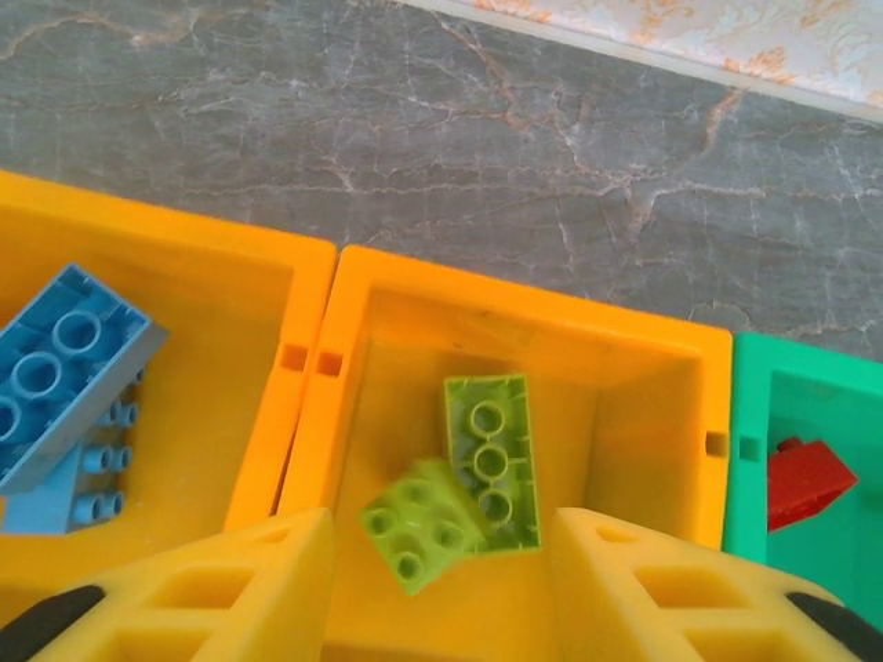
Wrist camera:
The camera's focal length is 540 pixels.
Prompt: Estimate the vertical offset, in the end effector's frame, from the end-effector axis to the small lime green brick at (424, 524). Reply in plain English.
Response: The gripper's vertical error to the small lime green brick at (424, 524), expressed in its own frame, is 0.061 m down.

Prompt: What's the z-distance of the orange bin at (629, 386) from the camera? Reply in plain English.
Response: Looking through the camera, the orange bin at (629, 386) is about 0.199 m away.

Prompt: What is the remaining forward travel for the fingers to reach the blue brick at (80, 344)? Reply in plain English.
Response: To be level with the blue brick at (80, 344), the gripper must still advance 0.075 m.

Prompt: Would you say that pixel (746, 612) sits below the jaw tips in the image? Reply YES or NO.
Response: YES.

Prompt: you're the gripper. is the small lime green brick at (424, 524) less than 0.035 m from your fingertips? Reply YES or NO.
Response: NO.

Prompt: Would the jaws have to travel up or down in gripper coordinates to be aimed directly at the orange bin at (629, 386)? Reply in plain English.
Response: In the gripper's frame, pointing straight at the orange bin at (629, 386) requires the gripper to move down.

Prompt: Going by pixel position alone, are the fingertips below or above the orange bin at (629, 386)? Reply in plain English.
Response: The fingertips appear below the orange bin at (629, 386) in the photo.

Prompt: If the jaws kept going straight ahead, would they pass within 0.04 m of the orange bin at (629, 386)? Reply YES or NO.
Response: NO.

